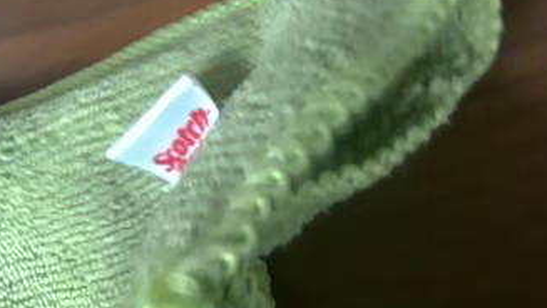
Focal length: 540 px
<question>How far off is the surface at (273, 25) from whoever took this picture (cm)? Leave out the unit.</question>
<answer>9.8</answer>
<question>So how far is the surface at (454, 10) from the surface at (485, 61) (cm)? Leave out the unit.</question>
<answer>1.0</answer>
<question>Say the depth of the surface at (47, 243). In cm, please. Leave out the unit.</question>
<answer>11.6</answer>
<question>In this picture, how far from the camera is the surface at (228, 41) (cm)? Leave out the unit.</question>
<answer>10.5</answer>
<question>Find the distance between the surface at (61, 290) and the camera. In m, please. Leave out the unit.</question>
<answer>0.115</answer>
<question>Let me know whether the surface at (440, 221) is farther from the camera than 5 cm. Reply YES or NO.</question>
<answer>YES</answer>
